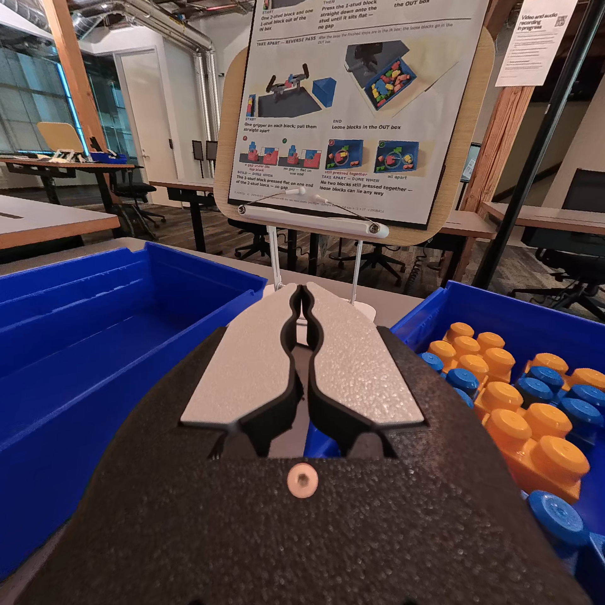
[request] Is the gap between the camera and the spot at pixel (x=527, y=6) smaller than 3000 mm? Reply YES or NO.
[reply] YES
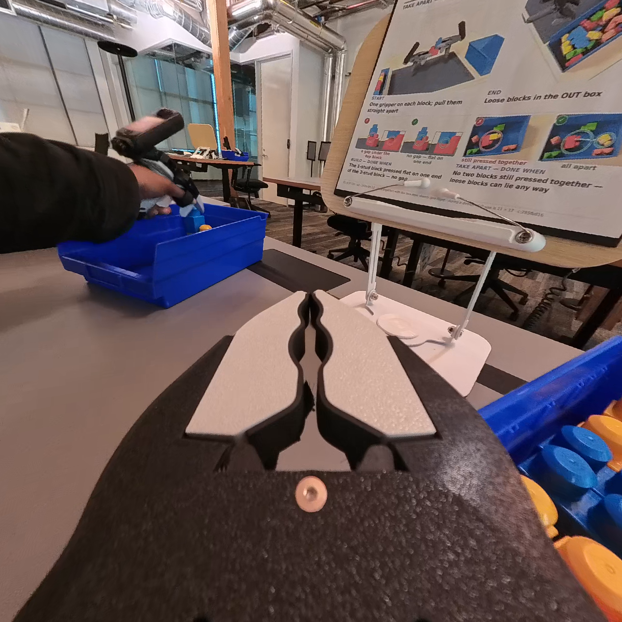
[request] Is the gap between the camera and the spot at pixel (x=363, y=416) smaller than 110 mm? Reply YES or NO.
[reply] YES
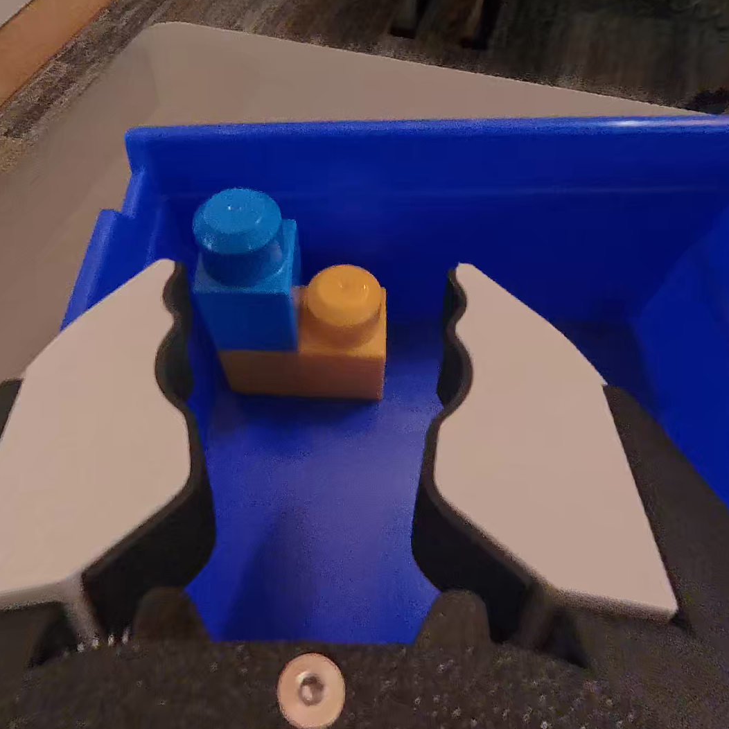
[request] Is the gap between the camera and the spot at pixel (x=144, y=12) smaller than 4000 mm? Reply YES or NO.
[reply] YES
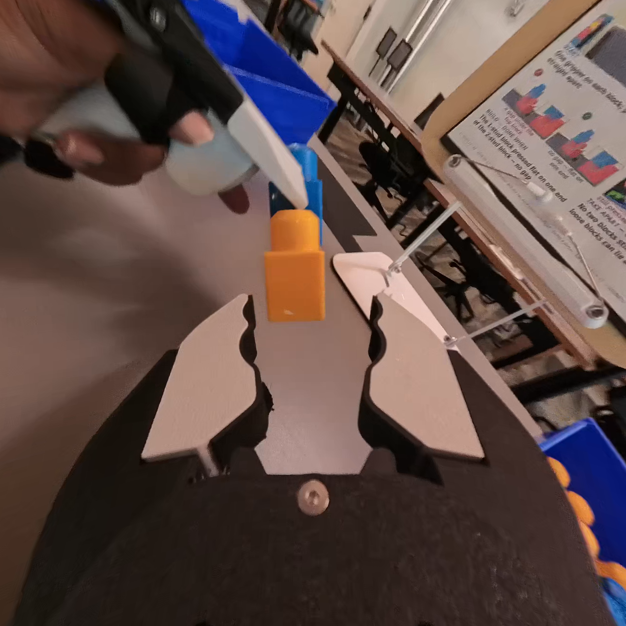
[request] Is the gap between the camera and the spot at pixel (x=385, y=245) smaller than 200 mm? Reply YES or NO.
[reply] NO
